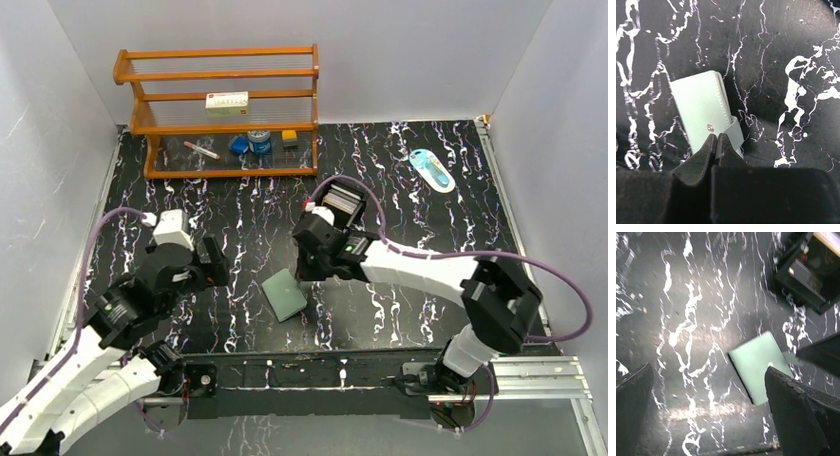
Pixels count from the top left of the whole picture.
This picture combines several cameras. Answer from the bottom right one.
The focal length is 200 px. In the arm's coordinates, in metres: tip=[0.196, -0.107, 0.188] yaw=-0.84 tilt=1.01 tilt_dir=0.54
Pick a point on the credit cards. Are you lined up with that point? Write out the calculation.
Credit cards: pixel (834, 242)
Going straight down, the gripper lands at: (675, 368)
Gap right in the picture ≈ 0.287 m
Gap up in the picture ≈ 0.239 m
Picture right, in the arm's axes = (cos(yaw), sin(yaw)) = (cos(-0.84), sin(-0.84)) = (0.667, -0.745)
Picture up, in the arm's axes = (-sin(yaw), cos(yaw)) = (0.745, 0.667)
Move = gap right × picture right + gap up × picture up = 0.287 × (0.667, -0.745) + 0.239 × (0.745, 0.667) = (0.369, -0.054) m
Goal = tip + move = (0.196, -0.107) + (0.369, -0.054) = (0.565, -0.161) m
Distance to move = √(0.369² + (-0.054)²) = 0.373 m
Lined up (within 0.02 m)? 0.373 ≥ 0.02, so no
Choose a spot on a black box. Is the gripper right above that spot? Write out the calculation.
Black box: pixel (819, 274)
Going straight down, the gripper lands at: (675, 368)
Gap right in the picture ≈ 0.288 m
Gap up in the picture ≈ 0.193 m
Picture right, in the arm's axes = (cos(yaw), sin(yaw)) = (cos(-0.84), sin(-0.84)) = (0.667, -0.745)
Picture up, in the arm's axes = (-sin(yaw), cos(yaw)) = (0.745, 0.667)
Move = gap right × picture right + gap up × picture up = 0.288 × (0.667, -0.745) + 0.193 × (0.745, 0.667) = (0.336, -0.086) m
Goal = tip + move = (0.196, -0.107) + (0.336, -0.086) = (0.532, -0.193) m
Distance to move = √(0.336² + (-0.086)²) = 0.347 m
Lined up (within 0.02 m)? 0.347 ≥ 0.02, so no
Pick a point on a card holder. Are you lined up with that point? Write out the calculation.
Card holder: pixel (754, 363)
Going straight down, the gripper lands at: (675, 368)
Gap right in the picture ≈ 0.137 m
Gap up in the picture ≈ 0.010 m
Picture right, in the arm's axes = (cos(yaw), sin(yaw)) = (cos(-0.84), sin(-0.84)) = (0.667, -0.745)
Picture up, in the arm's axes = (-sin(yaw), cos(yaw)) = (0.745, 0.667)
Move = gap right × picture right + gap up × picture up = 0.137 × (0.667, -0.745) + 0.010 × (0.745, 0.667) = (0.099, -0.095) m
Goal = tip + move = (0.196, -0.107) + (0.099, -0.095) = (0.295, -0.202) m
Distance to move = √(0.099² + (-0.095)²) = 0.137 m
Lined up (within 0.02 m)? 0.137 ≥ 0.02, so no
